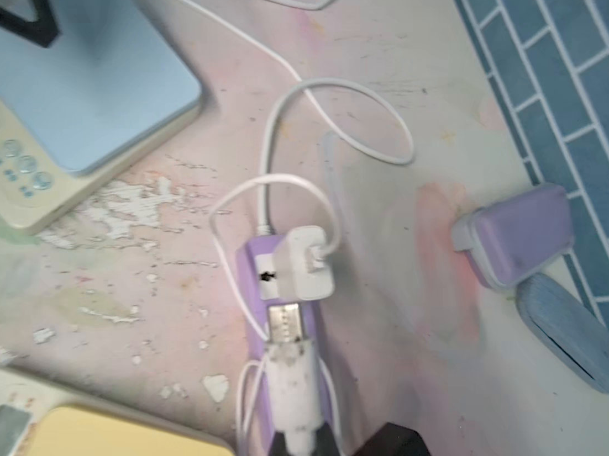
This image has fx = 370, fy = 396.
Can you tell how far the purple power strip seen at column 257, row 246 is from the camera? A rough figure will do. 12 inches
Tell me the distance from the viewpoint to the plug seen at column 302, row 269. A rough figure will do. 8 inches
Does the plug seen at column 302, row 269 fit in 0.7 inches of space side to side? no
